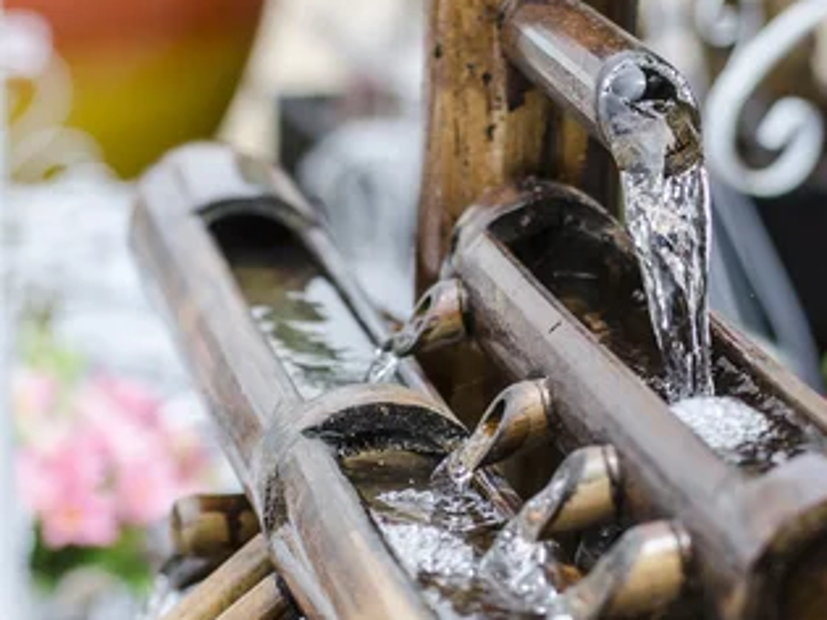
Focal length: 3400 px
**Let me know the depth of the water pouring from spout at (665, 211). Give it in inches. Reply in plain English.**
The camera sees the water pouring from spout at (665, 211) at a depth of 59 in.

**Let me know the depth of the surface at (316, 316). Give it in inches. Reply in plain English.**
The camera sees the surface at (316, 316) at a depth of 68 in.

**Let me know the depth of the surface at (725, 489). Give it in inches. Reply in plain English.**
The camera sees the surface at (725, 489) at a depth of 51 in.

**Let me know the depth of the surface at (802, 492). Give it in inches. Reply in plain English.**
The camera sees the surface at (802, 492) at a depth of 50 in.

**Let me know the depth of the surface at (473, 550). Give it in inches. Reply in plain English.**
The camera sees the surface at (473, 550) at a depth of 55 in.

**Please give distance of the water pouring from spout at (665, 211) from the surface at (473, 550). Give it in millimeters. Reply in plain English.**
A string stretched from the water pouring from spout at (665, 211) to the surface at (473, 550) would measure 197 mm.

